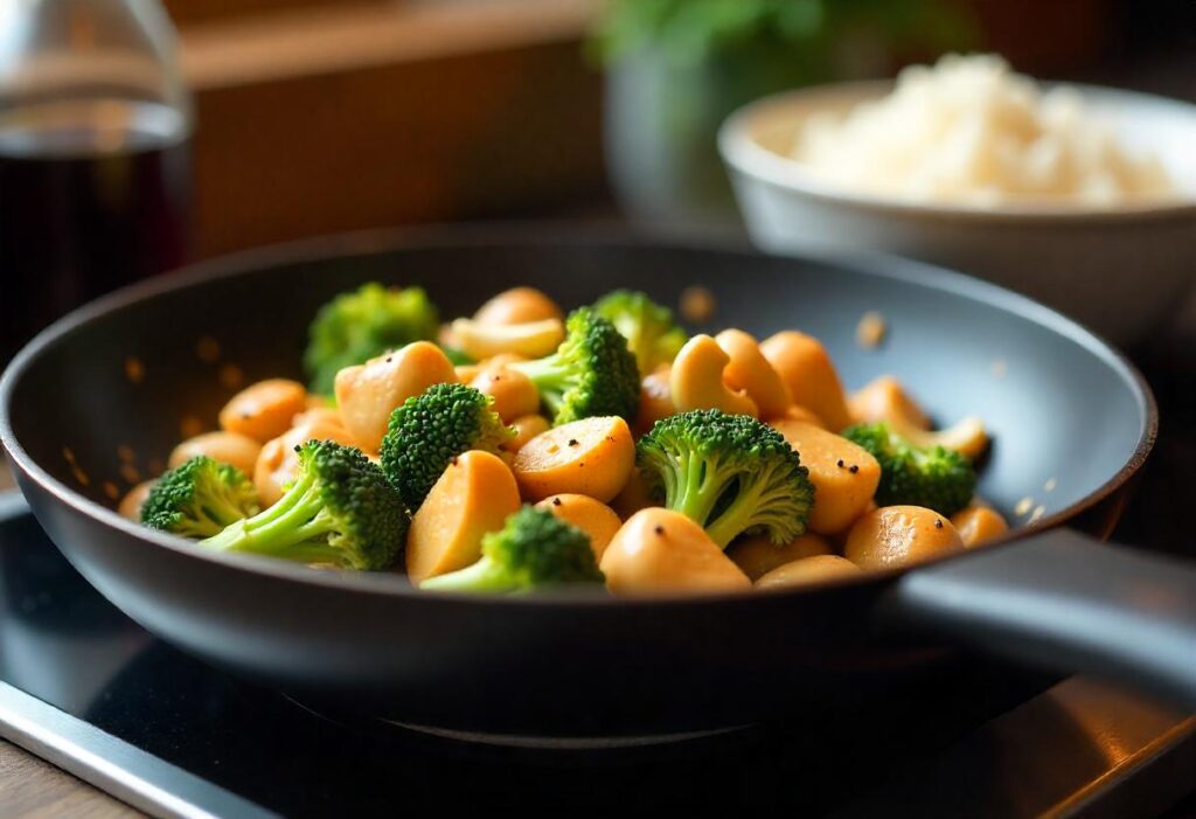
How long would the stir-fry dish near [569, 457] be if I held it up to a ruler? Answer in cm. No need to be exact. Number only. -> 19
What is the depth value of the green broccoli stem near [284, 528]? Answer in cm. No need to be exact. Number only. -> 48
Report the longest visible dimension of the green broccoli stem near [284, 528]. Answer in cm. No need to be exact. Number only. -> 3
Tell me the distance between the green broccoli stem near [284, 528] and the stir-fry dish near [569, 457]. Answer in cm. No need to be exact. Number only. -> 7
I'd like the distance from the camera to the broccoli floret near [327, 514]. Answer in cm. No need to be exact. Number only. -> 47
